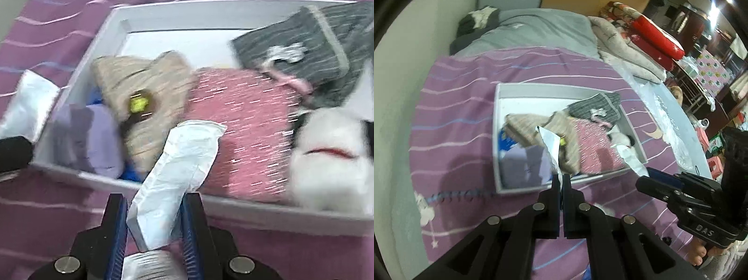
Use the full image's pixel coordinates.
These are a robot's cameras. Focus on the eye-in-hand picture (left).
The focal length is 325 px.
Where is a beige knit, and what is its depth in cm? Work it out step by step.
Position in the image: (147, 83)
Endpoints: (115, 121), (189, 93)
Size in pixels = √((189 - 115)² + (121 - 93)²) = 79 px
Real size ≈ 5.7 cm
Depth = focal length · real size / size in pixels = 325 · 5.7 / 79 = 23.4 cm
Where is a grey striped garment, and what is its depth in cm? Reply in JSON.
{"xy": [302, 50], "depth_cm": 21.2}
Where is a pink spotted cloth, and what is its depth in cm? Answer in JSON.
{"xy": [245, 129], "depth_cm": 20.0}
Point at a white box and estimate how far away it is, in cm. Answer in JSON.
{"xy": [251, 213], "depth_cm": 17.9}
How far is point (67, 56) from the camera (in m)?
0.347
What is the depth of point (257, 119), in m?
0.201
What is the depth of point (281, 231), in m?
0.186
